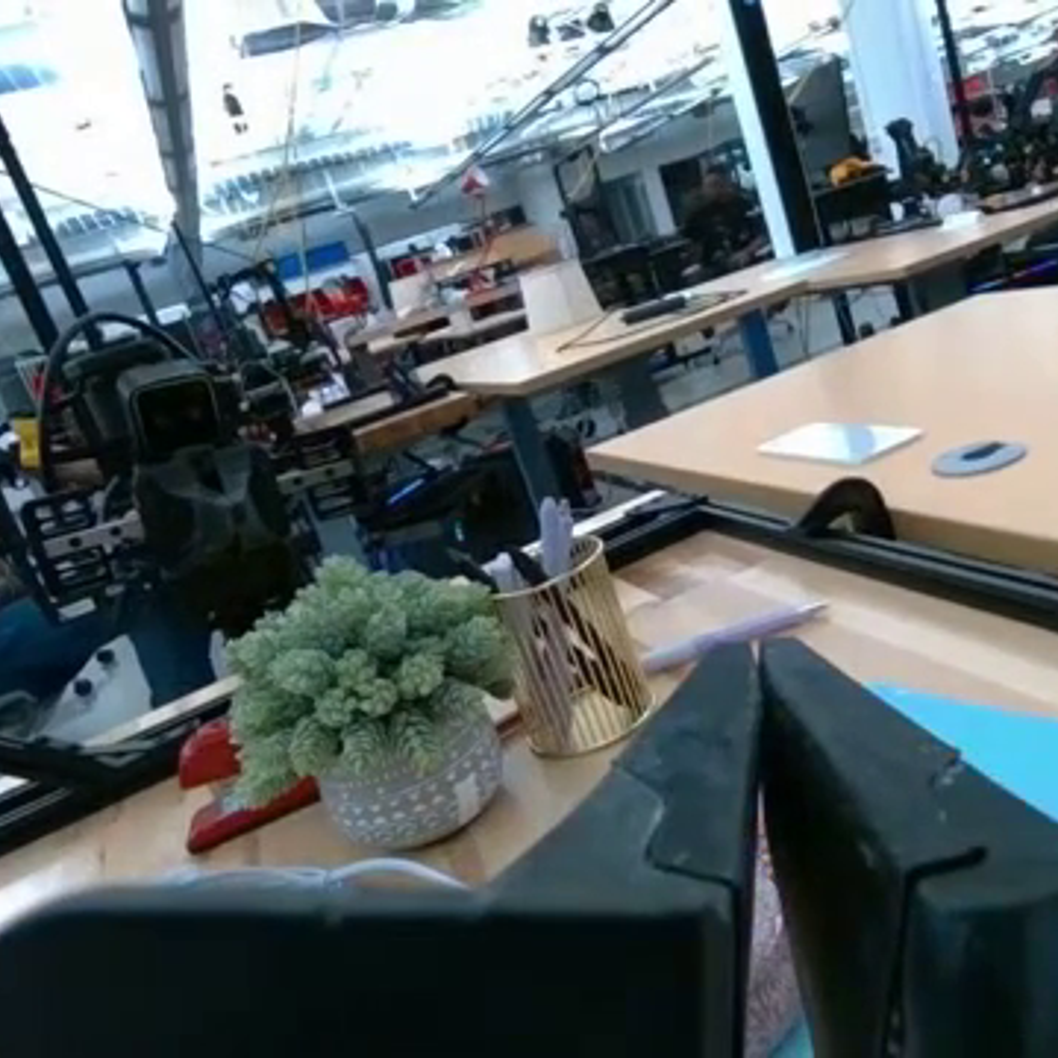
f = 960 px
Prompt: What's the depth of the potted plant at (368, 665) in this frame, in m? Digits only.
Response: 0.442

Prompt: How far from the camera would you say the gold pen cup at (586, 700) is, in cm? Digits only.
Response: 53.1

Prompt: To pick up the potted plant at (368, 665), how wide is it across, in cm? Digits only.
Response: 11.9

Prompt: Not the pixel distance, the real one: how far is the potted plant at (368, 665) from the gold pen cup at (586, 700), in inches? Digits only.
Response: 5.2

